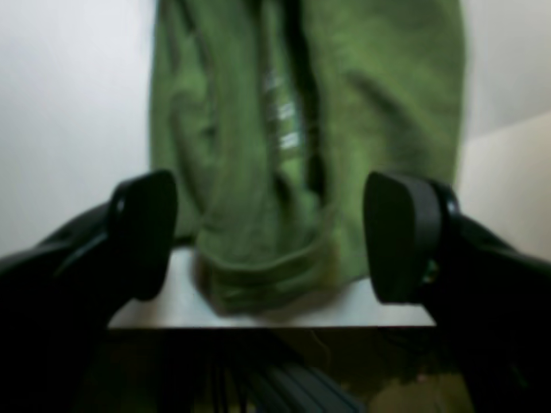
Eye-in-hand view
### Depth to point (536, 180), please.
12.8 in

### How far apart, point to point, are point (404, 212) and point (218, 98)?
4.7 in

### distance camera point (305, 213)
6.5 in

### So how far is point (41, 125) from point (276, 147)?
4.4 in

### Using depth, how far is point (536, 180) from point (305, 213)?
12.0 in

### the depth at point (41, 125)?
5.6 in

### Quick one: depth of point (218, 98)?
6.4 in

